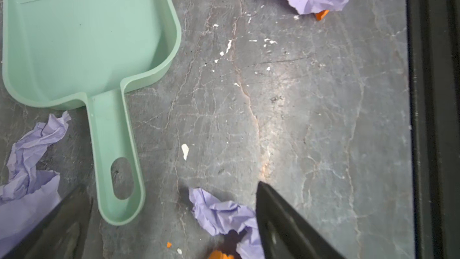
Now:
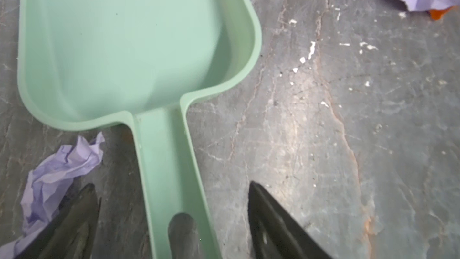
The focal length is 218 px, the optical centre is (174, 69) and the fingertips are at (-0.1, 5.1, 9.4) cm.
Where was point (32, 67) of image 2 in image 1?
[13, 66]
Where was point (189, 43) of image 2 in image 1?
[136, 43]
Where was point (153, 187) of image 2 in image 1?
[101, 142]
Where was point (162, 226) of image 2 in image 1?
[105, 167]
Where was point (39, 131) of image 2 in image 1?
[20, 116]
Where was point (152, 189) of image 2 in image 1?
[100, 144]
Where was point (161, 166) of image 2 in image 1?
[108, 129]
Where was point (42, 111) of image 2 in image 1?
[21, 95]
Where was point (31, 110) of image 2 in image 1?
[13, 95]
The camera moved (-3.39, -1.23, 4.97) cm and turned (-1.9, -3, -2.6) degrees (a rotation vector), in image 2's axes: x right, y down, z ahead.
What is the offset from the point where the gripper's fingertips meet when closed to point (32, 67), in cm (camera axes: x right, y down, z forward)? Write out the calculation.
In image 1: (13, 66)
Lens distortion: small
Corrected for the turn = (13, 66) rotated by (1.9, 3, 2.6) degrees = (30, 52)
Disparity in y = 52 - 67 = -15 px
Pixels from centre = 52 - 69 = -17 px
Depth = (focal length · move down - pixels from centre · move ahead) / disparity = (218 · (-1.23) - (-17) · 4.97) / (-15) = (-268.14 - (-84.49)) / (-15) = -183.65 / (-15) = 12.2 cm
Right of the camera = (x - centre x) · depth / focal length = (32 - 174) · 12.2 / 218 = -7.9 cm
Down from the camera = (y - centre y) · depth / focal length = (67 - 69) · 12.2 / 218 = -0.1 cm
From the fingertips = (right, down, depth) - fingertips = (-7.9, -0.1, 12.2) - (-0.1, 5.1, 9.4) = (-7.8, -5.2, 2.8) cm
Is that point where the fingertips would close? no
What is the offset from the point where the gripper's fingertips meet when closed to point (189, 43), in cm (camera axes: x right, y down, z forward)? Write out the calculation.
In image 1: (136, 43)
Lens distortion: small
Corrected for the turn = (136, 43) rotated by (1.9, 3, 2.6) degrees = (149, 34)
Disparity in x = 149 - 189 = -40 px
Pixels from centre = 149 - 174 = -25 px
Depth = (focal length · move right - pixels from centre · move ahead) / disparity = (218 · (-3.39) - (-25) · 4.97) / (-40) = (-739.02 - (-124.25)) / (-40) = -614.77 / (-40) = 15.4 cm
Right of the camera = (x - centre x) · depth / focal length = (189 - 174) · 15.4 / 218 = 1.1 cm
Down from the camera = (y - centre y) · depth / focal length = (43 - 69) · 15.4 / 218 = -1.8 cm
From the fingertips = (right, down, depth) - fingertips = (1.1, -1.8, 15.4) - (-0.1, 5.1, 9.4) = (1.2, -6.9, 6.0) cm
Is that point where the fingertips would close? no
